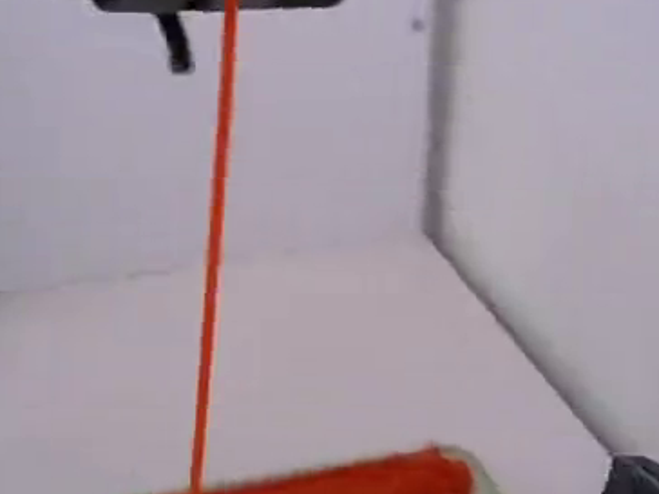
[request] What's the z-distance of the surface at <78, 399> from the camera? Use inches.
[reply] The camera is 29.3 inches from the surface at <78, 399>.
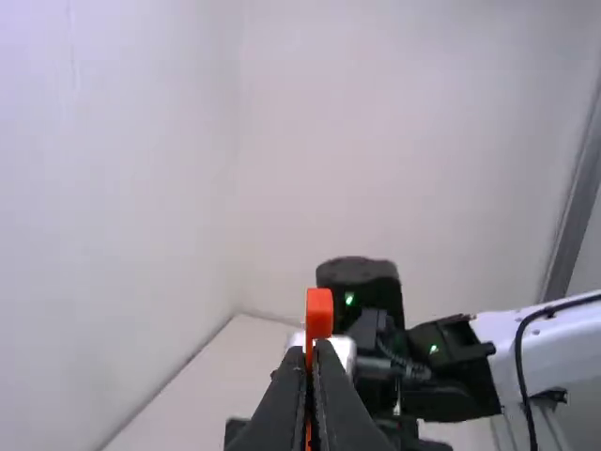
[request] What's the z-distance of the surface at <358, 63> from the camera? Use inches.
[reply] The camera is 32.5 inches from the surface at <358, 63>.
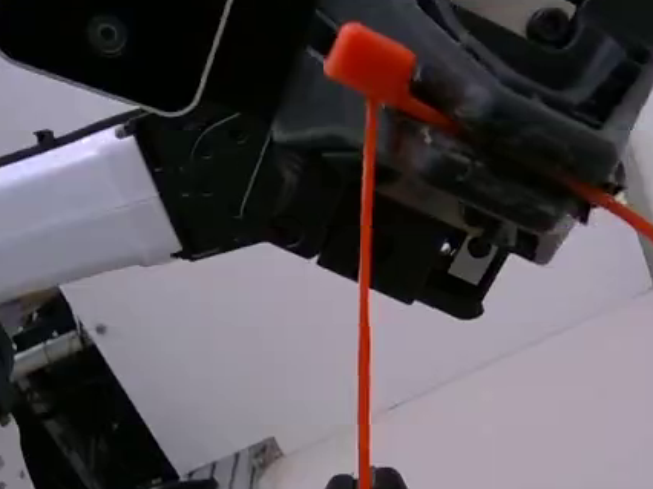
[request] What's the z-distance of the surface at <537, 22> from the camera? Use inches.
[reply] The camera is 4.5 inches from the surface at <537, 22>.
